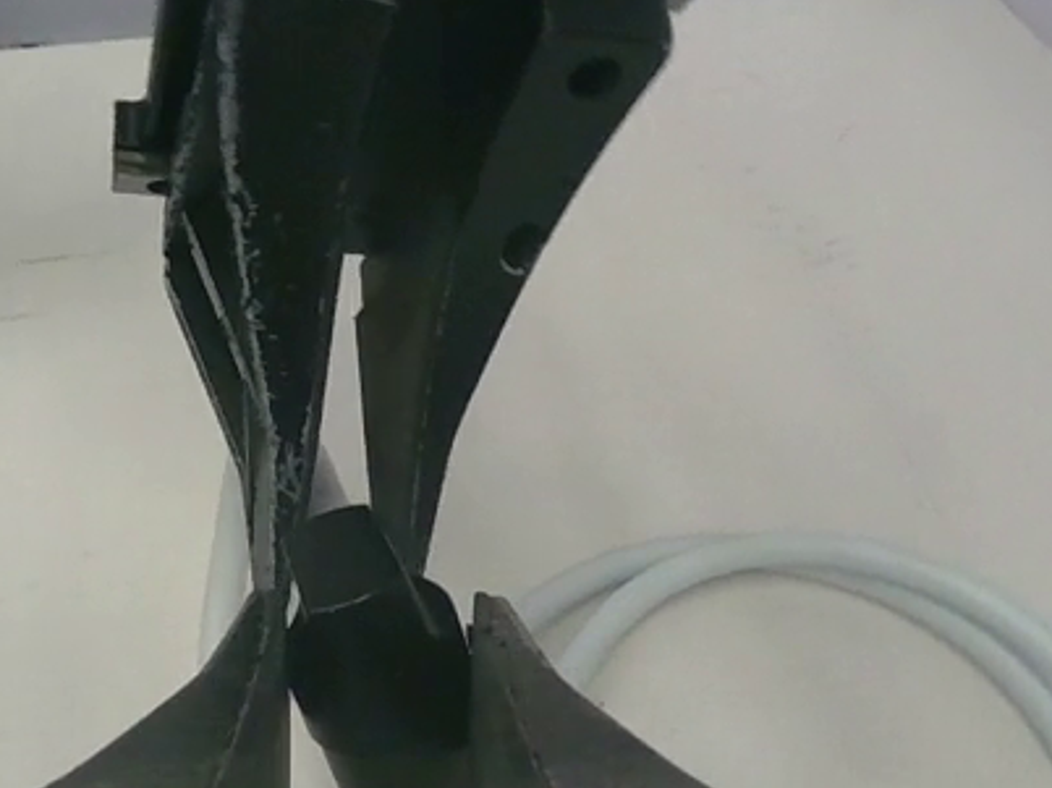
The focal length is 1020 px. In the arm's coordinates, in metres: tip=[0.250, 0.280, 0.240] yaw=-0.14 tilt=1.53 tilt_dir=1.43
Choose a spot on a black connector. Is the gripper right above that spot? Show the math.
Black connector: pixel (380, 658)
Where the gripper would land: (388, 621)
Gap right in the picture ~ -0.001 m
Gap up in the picture ~ -0.008 m
Picture right, in the arm's axes = (cos(yaw), sin(yaw)) = (cos(-0.14), sin(-0.14)) = (0.990, -0.140)
Picture up, in the arm's axes = (-sin(yaw), cos(yaw)) = (0.140, 0.990)
Move = gap right * picture right + gap up * picture up = -0.001 * (0.990, -0.140) + (-0.008) * (0.140, 0.990) = (-0.002, -0.008) m
New position = tip + move = (0.250, 0.280) + (-0.002, -0.008) = (0.248, 0.272) m
Distance to move = sqrt((-0.002)**2 + (-0.008)**2) = 0.008 m
Lined up (within 0.02 m)? 0.008 < 0.02, so yes
